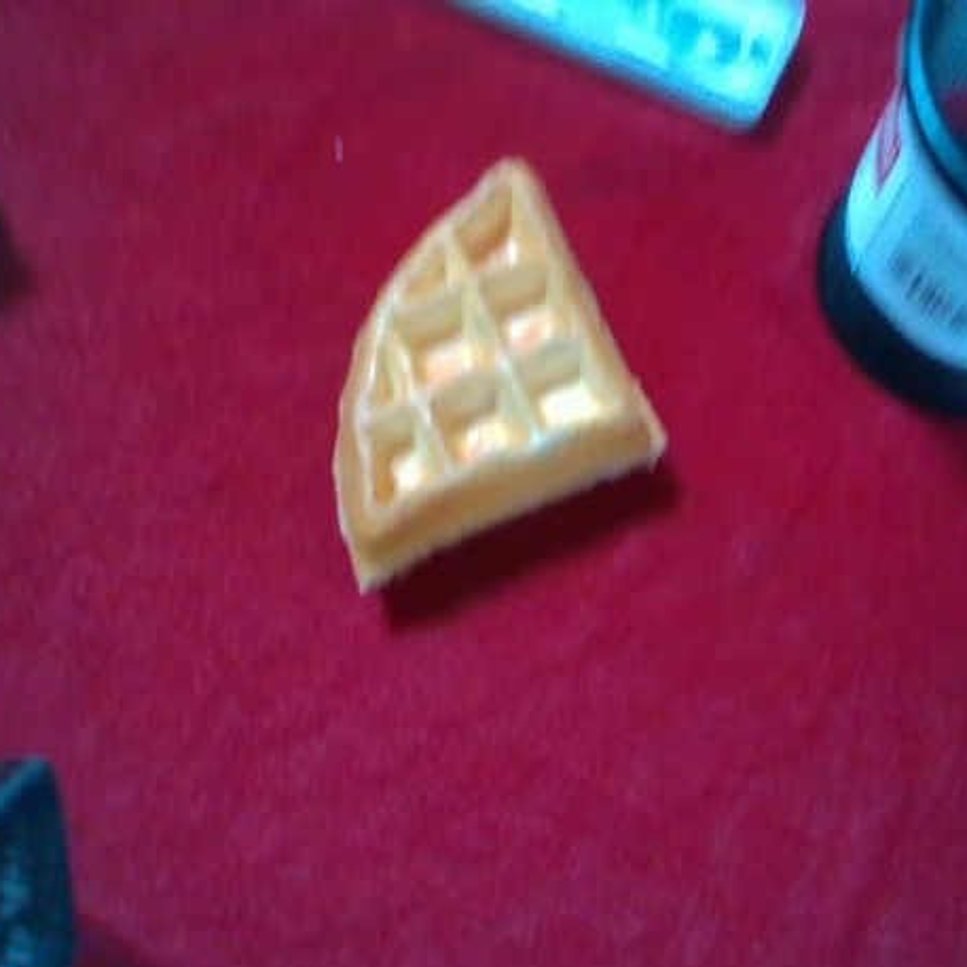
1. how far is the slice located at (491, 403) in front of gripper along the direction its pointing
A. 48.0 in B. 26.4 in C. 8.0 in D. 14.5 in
C
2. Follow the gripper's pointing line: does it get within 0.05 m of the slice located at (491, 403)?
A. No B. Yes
B
